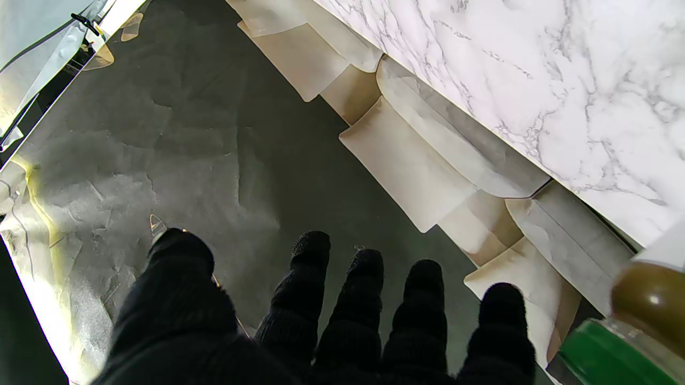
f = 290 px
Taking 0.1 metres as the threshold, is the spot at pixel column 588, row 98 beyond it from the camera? Yes.
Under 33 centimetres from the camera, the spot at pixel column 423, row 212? No.
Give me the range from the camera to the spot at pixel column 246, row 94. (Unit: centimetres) The depth is 76.0 centimetres.
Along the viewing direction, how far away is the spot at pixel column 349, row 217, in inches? It's 26.3 inches away.
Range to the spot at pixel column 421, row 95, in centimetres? Looks like 66.0 centimetres.
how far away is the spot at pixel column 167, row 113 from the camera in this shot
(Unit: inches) I'd estimate 31.6 inches.
